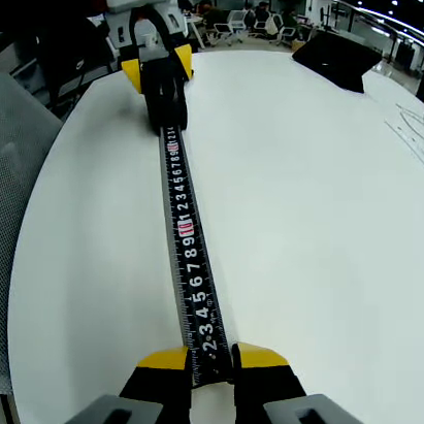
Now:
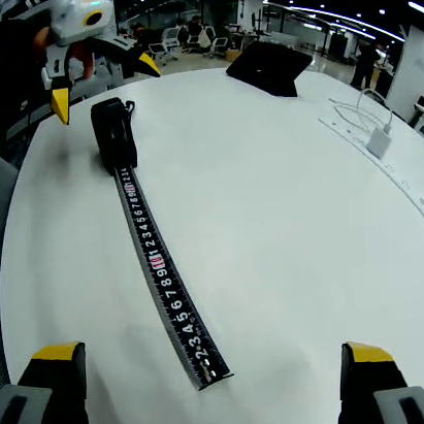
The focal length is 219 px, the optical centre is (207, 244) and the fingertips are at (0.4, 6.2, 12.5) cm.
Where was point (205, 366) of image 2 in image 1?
[210, 361]
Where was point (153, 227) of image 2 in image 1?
[189, 188]
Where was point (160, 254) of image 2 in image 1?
[191, 219]
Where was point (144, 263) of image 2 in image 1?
[170, 228]
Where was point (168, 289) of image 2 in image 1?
[191, 261]
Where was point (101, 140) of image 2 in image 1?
[149, 97]
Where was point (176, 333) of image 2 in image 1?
[187, 315]
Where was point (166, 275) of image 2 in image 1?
[192, 245]
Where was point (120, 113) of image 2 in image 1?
[172, 72]
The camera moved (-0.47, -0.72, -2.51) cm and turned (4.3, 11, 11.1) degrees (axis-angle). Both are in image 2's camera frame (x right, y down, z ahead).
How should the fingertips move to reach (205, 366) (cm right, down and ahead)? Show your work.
Match in image 1: (210, 361)
Lens distortion: too large to triangulate
Depth by eye ~ 12.7 cm
Right of the camera ~ -0.1 cm
Down from the camera ~ 7.9 cm
From the fingertips = (right, down, depth) - fingertips = (-0.1, 7.9, 12.7) - (0.4, 6.2, 12.5) = (-0.5, 1.7, 0.2) cm
Is that point where the fingertips would close? maybe
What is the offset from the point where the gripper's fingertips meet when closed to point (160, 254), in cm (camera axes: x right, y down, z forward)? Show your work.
Match in image 1: (191, 219)
Lens distortion: too large to triangulate
Depth by eye ~ 17.7 cm
Right of the camera = (x - centre x) * depth / focal length = (160 - 207) * 17.7 / 219 = -3.8 cm
Down from the camera = (y - centre y) * depth / focal length = (254 - 244) * 17.7 / 219 = 0.8 cm
From the fingertips = (right, down, depth) - fingertips = (-3.8, 0.8, 17.7) - (0.4, 6.2, 12.5) = (-4.2, -5.4, 5.2) cm
Is that point where the fingertips would close? no
